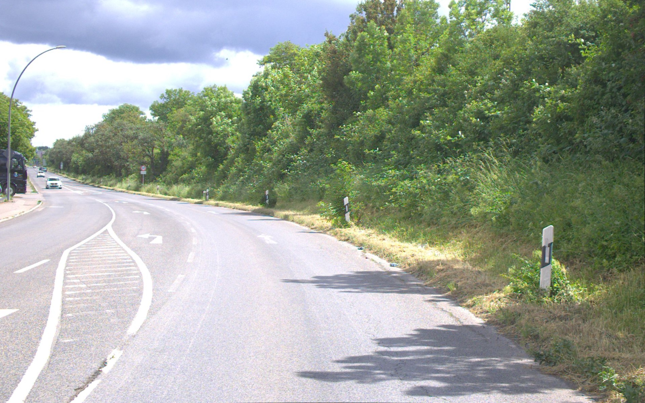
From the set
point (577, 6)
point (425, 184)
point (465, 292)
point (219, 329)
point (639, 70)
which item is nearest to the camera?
point (219, 329)

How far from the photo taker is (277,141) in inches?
2972

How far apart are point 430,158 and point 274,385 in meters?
24.3

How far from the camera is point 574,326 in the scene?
36.0 ft

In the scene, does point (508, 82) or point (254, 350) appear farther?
point (508, 82)

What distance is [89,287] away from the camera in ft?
53.8

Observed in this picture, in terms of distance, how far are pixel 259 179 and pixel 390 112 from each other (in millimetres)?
32760

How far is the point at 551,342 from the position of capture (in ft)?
34.6

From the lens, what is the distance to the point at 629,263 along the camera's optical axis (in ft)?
47.2

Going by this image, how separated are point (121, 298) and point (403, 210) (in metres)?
19.4

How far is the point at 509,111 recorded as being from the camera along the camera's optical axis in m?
27.5

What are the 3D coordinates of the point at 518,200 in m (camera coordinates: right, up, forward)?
(3.50, -0.06, 20.30)

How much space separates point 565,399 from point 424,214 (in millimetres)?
20812

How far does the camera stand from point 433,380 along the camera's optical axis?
29.8 feet

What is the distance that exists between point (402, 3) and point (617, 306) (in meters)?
41.6

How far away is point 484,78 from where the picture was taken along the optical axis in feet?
96.1

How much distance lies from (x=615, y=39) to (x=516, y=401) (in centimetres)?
1337

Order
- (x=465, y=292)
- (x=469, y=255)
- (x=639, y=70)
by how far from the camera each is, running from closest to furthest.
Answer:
(x=465, y=292) → (x=639, y=70) → (x=469, y=255)

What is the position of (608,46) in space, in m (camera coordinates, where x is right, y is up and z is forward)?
(6.02, 3.13, 24.07)

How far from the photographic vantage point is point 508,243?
2064 centimetres

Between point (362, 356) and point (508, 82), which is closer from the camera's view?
point (362, 356)

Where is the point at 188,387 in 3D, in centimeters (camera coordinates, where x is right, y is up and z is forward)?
(-98, -141, 860)

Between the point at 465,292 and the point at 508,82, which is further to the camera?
the point at 508,82
